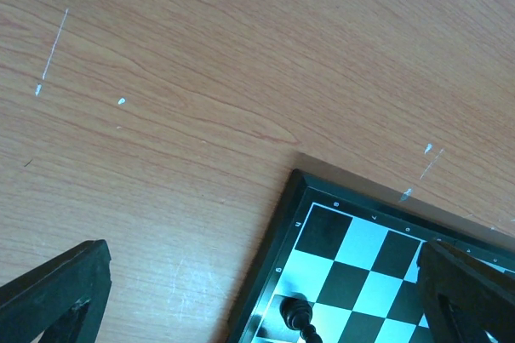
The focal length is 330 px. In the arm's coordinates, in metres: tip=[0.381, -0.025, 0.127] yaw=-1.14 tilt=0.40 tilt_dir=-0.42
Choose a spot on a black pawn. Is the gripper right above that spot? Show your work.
Black pawn: pixel (295, 310)
Spot straight below the gripper: (206, 168)
Gap right in the picture: about 0.050 m
Gap up in the picture: about -0.092 m
Picture right, in the arm's axes = (cos(yaw), sin(yaw)) = (cos(-1.14), sin(-1.14)) = (0.418, -0.909)
Picture up, in the arm's axes = (-sin(yaw), cos(yaw)) = (0.909, 0.418)
Move = gap right * picture right + gap up * picture up = 0.050 * (0.418, -0.909) + (-0.092) * (0.909, 0.418) = (-0.063, -0.084) m
Goal = tip + move = (0.381, -0.025) + (-0.063, -0.084) = (0.318, -0.109) m
Distance to move = sqrt((-0.063)^2 + (-0.084)^2) = 0.105 m
Lined up (within 0.02 m)? 0.105 >= 0.02, so no
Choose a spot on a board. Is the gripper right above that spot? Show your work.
Board: pixel (339, 249)
Spot straight below the gripper: (206, 168)
Gap right in the picture: about 0.083 m
Gap up in the picture: about -0.059 m
Picture right, in the arm's axes = (cos(yaw), sin(yaw)) = (cos(-1.14), sin(-1.14)) = (0.418, -0.909)
Picture up, in the arm's axes = (-sin(yaw), cos(yaw)) = (0.909, 0.418)
Move = gap right * picture right + gap up * picture up = 0.083 * (0.418, -0.909) + (-0.059) * (0.909, 0.418) = (-0.019, -0.100) m
Goal = tip + move = (0.381, -0.025) + (-0.019, -0.100) = (0.362, -0.125) m
Distance to move = sqrt((-0.019)^2 + (-0.100)^2) = 0.102 m
Lined up (within 0.02 m)? 0.102 >= 0.02, so no
